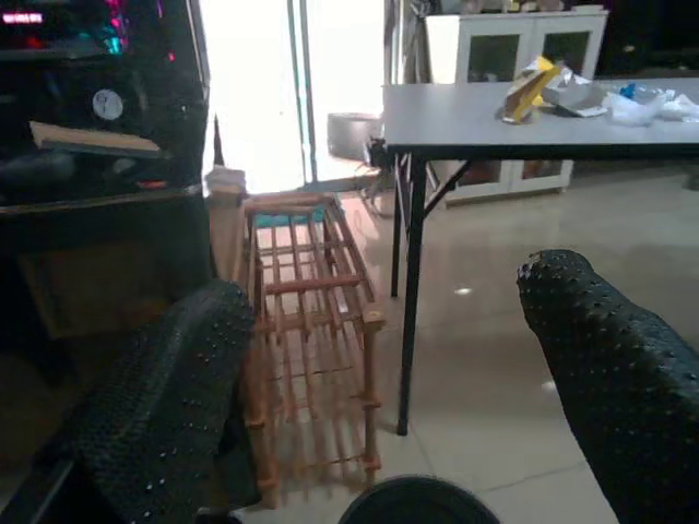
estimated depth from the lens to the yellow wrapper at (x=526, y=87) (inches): 31.0
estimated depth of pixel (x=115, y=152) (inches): 22.7
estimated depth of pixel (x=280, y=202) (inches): 40.7
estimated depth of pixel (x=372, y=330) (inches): 29.2
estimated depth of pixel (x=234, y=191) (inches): 43.5
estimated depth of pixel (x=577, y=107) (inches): 31.8
